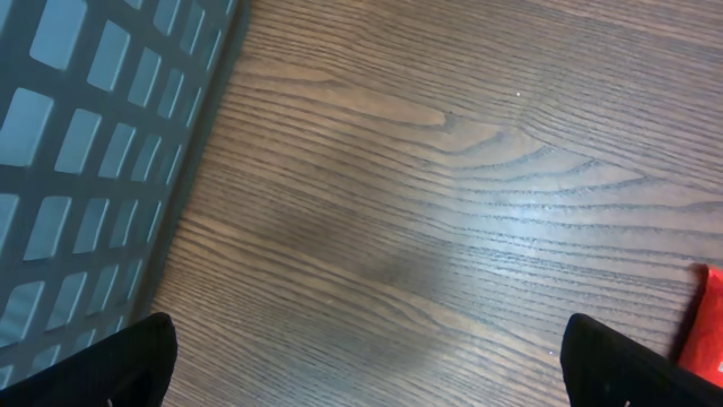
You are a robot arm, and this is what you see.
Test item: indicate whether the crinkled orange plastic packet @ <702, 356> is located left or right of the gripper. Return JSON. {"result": "right"}
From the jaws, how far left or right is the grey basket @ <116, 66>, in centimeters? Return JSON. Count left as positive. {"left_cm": 9.9}
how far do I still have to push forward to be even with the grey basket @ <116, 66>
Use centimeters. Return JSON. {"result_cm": 8.5}
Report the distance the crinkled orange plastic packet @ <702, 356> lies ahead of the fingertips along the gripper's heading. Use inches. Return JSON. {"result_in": 3.1}
